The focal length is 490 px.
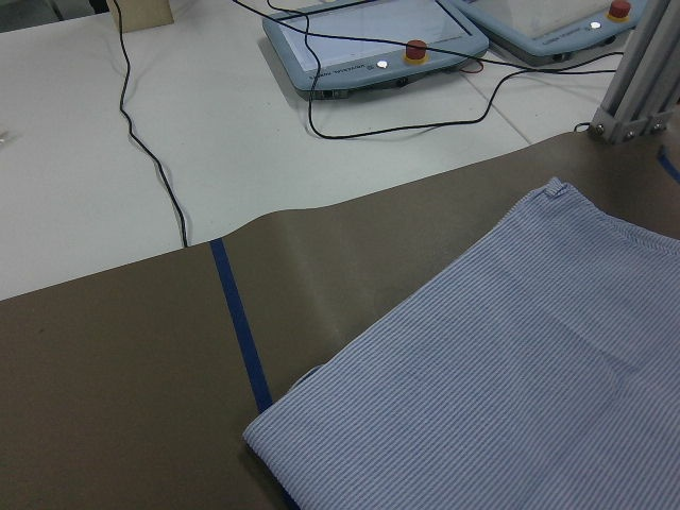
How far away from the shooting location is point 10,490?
11.16 inches

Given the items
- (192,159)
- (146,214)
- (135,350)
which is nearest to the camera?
(135,350)

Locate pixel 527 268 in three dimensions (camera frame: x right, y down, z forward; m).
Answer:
(0.142, 0.008, 0.374)

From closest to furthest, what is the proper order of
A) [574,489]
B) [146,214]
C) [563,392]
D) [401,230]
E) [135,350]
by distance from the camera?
1. [574,489]
2. [563,392]
3. [135,350]
4. [401,230]
5. [146,214]

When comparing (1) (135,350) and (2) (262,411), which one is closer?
(2) (262,411)

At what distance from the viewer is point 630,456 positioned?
0.288m

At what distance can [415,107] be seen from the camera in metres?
0.680

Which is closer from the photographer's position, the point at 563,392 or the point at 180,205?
the point at 563,392

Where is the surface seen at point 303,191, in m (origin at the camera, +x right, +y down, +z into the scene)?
(-0.044, -0.078, 0.585)

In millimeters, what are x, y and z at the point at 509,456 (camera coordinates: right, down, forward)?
(99, 116, 289)

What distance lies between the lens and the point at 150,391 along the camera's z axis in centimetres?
32.0

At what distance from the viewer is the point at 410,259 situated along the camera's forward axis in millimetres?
383

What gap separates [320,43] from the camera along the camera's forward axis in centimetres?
72.4

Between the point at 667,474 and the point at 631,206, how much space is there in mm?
220

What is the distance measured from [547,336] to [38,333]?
13.98 inches

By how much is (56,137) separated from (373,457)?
1.997 feet

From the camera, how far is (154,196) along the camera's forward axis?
58.6 cm

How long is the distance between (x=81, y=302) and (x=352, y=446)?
0.224 metres

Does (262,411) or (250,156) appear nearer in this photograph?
(262,411)

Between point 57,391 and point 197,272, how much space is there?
0.121 metres

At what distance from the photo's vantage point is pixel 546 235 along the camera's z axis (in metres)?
0.391

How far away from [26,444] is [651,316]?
0.420 meters

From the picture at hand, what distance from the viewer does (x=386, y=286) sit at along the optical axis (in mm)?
368
